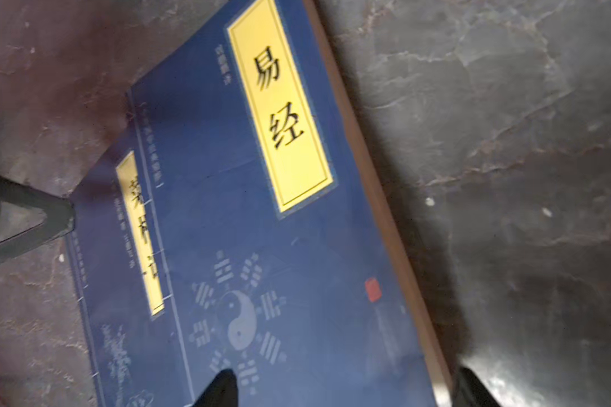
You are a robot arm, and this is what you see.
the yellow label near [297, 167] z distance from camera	16.0 centimeters
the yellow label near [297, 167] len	9.1 centimeters
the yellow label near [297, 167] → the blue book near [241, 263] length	5.1 centimeters
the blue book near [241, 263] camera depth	17.5 centimeters
